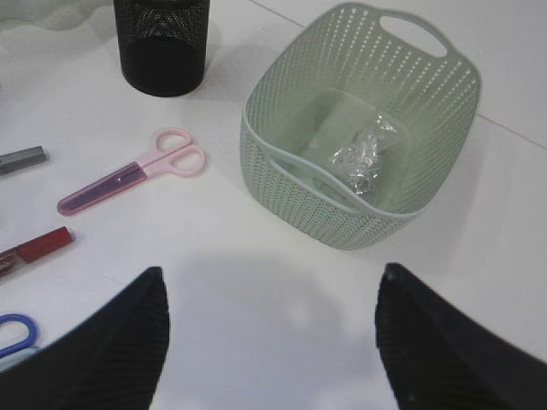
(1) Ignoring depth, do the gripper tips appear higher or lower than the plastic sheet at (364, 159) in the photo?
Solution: The gripper tips are lower in the photo.
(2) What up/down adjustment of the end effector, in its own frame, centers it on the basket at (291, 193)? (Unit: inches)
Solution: Move 2.1 in down.
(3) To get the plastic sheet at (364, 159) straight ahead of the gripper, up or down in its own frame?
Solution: The gripper should go down.
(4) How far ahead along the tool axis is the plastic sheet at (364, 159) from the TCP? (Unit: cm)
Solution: Looks like 23.1 cm.
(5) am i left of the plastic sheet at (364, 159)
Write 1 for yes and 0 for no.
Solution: 1
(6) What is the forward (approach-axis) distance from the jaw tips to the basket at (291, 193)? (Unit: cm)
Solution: I'd say 17.2 cm.
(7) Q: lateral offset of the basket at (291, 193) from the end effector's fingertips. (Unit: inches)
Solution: 0.7 in right, more or less.
